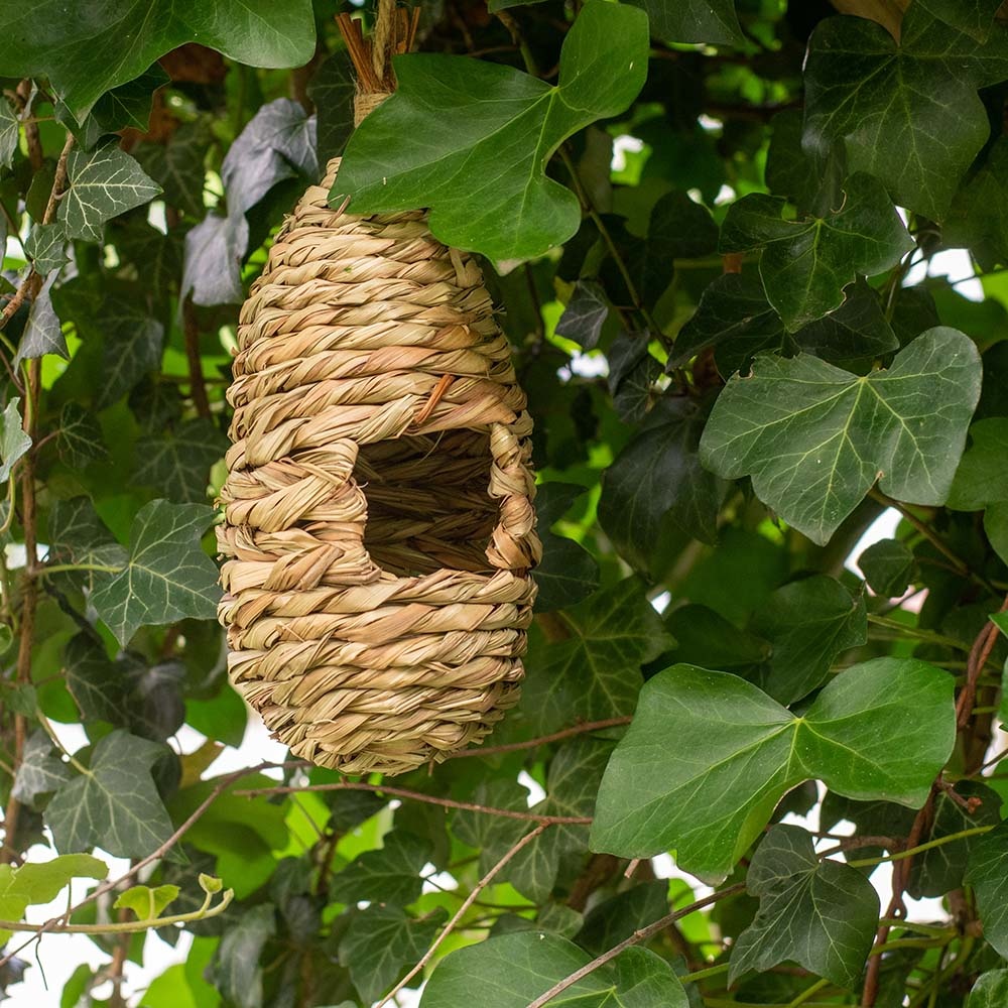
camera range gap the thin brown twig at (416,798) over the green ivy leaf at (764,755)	0.137 meters.
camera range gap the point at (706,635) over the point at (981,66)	0.104 meters.
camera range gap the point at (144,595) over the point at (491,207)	0.111 meters.
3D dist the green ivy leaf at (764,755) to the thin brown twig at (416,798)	0.180 meters.
